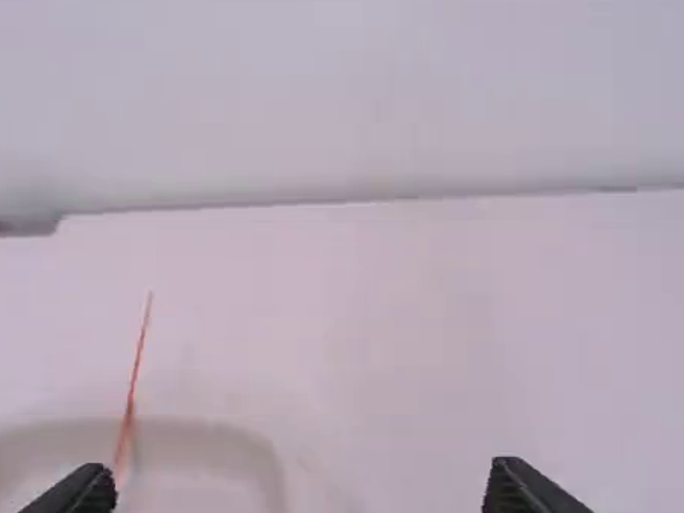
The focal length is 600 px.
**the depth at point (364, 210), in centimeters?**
56.1

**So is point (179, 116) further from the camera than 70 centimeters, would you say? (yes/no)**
No

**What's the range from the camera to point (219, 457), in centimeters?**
33.3

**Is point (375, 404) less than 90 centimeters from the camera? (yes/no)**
Yes

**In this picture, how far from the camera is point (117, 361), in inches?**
15.9

